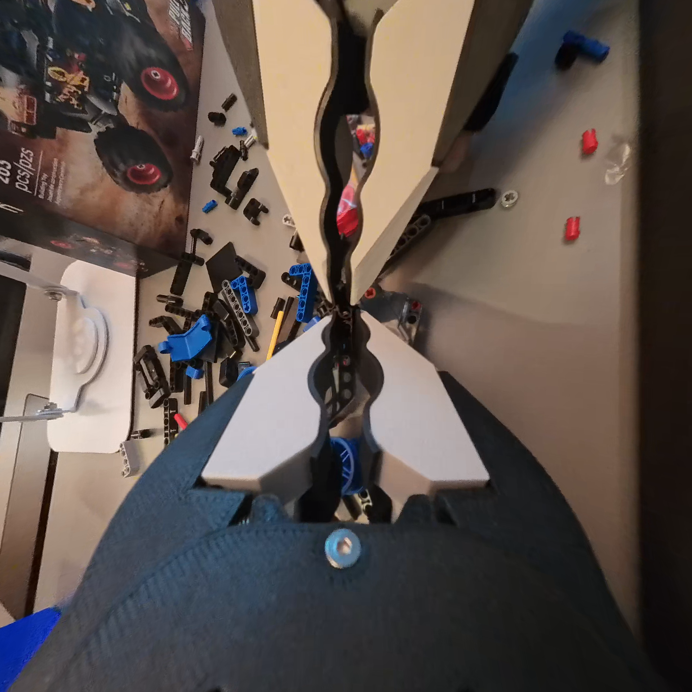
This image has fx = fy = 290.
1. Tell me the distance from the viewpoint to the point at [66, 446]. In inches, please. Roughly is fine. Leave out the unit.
13
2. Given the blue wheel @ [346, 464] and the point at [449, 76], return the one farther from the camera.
blue wheel @ [346, 464]
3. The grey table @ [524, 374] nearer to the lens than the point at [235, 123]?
yes
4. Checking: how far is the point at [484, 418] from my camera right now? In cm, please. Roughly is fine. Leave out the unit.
8
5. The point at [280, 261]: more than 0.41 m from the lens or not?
no
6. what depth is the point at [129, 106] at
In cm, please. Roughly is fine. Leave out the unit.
23
